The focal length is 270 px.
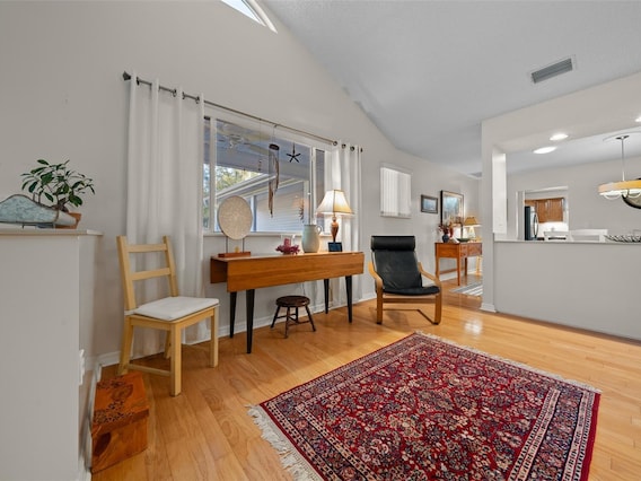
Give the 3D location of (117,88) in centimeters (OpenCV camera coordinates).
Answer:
(-151, -113, 200)

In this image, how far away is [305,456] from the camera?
1124 millimetres

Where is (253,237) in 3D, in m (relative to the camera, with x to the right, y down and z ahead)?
(-0.68, -0.03, 2.73)

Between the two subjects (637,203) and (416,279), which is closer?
(416,279)

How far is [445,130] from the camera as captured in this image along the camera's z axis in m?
3.80

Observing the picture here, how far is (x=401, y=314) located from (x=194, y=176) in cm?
262

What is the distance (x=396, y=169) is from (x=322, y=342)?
10.0 ft

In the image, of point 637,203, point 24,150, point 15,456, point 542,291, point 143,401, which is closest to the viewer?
point 15,456

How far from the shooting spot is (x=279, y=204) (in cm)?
305

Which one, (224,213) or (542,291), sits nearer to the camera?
(224,213)

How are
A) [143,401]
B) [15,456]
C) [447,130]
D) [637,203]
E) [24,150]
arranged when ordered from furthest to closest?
[637,203] > [447,130] > [24,150] > [143,401] > [15,456]

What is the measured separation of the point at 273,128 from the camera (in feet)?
9.27

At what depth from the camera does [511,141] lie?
321 centimetres

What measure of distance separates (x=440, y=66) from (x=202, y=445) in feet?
11.9

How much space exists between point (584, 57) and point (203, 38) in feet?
11.1

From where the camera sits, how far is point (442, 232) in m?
5.31

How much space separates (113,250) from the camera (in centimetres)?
199

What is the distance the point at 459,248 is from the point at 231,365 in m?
4.35

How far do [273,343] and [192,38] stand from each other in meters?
2.74

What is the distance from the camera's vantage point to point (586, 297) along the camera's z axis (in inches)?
104

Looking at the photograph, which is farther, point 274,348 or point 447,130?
point 447,130

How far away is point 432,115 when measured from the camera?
3.52 metres

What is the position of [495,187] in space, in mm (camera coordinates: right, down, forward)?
(2192, -655, 3300)
